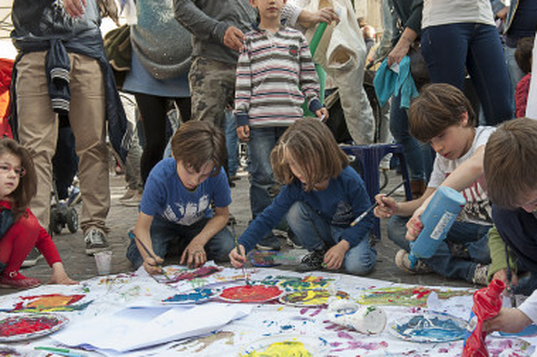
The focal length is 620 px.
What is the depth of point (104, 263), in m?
3.45
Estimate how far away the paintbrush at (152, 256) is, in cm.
330.5
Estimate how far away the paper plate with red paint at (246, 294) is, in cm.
281.8
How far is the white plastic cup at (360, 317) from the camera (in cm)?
224.2
